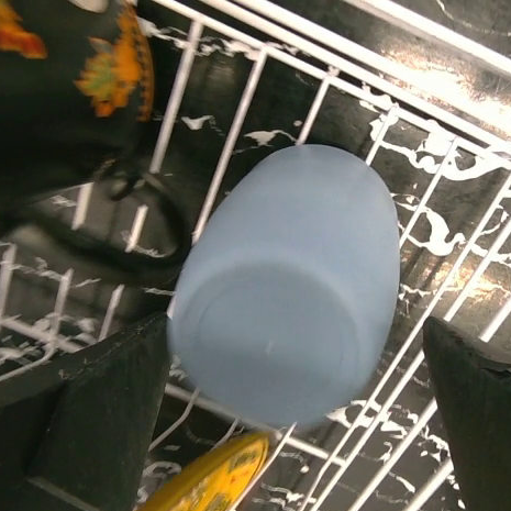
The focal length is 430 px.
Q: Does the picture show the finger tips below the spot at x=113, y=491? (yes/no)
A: No.
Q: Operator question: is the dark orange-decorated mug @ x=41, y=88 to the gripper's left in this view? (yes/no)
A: Yes.
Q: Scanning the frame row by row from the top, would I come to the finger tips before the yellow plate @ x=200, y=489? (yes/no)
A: Yes.
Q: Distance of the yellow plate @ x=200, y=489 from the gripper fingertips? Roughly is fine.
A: About 10cm.
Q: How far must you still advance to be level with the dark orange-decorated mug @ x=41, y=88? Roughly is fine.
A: About 3cm.
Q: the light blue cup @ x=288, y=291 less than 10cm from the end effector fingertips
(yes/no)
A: Yes.
